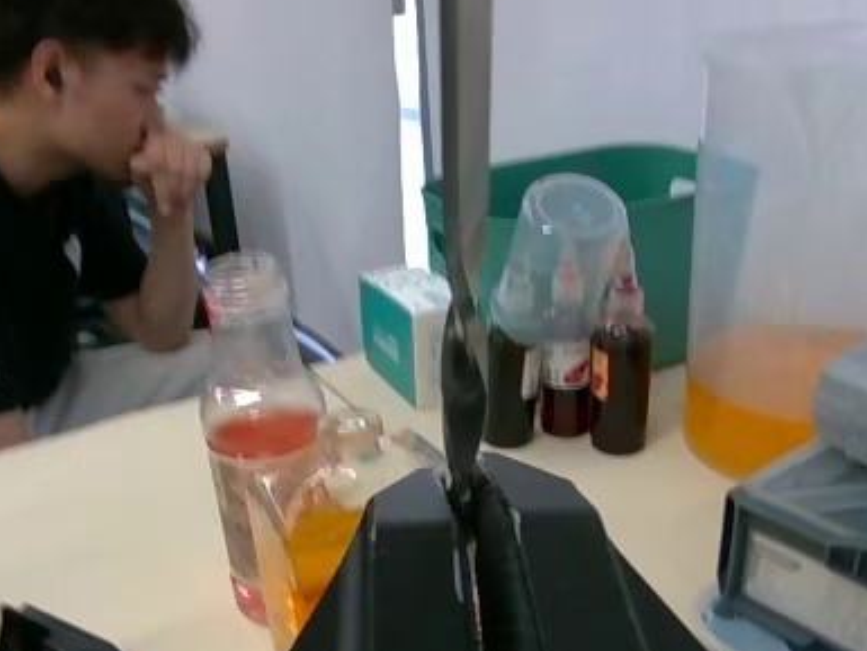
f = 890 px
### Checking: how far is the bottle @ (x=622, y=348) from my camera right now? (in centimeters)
59

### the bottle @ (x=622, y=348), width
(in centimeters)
4

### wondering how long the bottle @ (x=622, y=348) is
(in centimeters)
15

